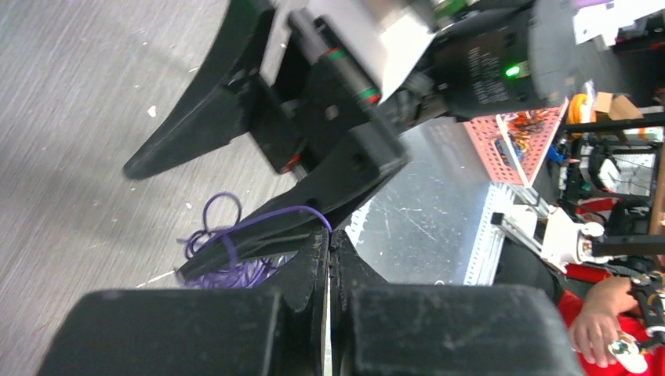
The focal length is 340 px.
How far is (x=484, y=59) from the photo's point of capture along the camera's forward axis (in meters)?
0.166

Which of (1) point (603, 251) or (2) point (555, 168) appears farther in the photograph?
(2) point (555, 168)

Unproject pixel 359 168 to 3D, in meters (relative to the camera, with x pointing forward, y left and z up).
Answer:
(0.138, -0.011, 0.009)

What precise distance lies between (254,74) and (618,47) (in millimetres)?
5180

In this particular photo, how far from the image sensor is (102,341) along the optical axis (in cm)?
3.1

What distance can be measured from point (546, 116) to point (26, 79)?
90.8 centimetres

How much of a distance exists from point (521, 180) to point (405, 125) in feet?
1.964

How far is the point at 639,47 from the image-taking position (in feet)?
12.258

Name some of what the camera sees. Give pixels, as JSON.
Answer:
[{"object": "purple cable", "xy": [270, 213]}]

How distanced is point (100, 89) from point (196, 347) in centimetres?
37.6

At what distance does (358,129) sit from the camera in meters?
0.136

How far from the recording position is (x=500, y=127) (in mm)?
625

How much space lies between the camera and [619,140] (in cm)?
328.7

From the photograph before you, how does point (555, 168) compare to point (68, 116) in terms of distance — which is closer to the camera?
point (68, 116)

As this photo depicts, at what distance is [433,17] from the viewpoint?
0.420 feet

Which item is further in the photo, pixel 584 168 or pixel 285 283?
pixel 584 168

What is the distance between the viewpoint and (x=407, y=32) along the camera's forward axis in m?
0.129

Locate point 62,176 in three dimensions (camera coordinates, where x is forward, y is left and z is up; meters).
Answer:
(0.308, 0.248, 0.012)
